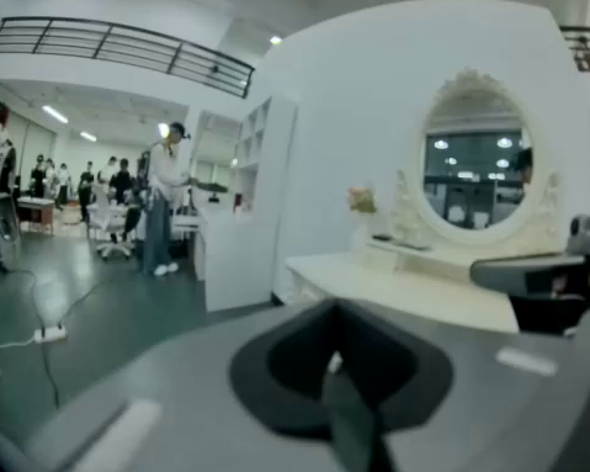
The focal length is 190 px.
The distance from the camera to the table seen at <404, 285> is 19.0 in.
The photo places the spot at pixel <426, 74> at a depth of 20.9 in.
As for the spot at pixel <428, 154> and the spot at pixel <211, 270>, the farther away is the spot at pixel <211, 270>.
Between the spot at pixel <205, 153> and the spot at pixel <460, 259>, the one closer to the camera is the spot at pixel <460, 259>.
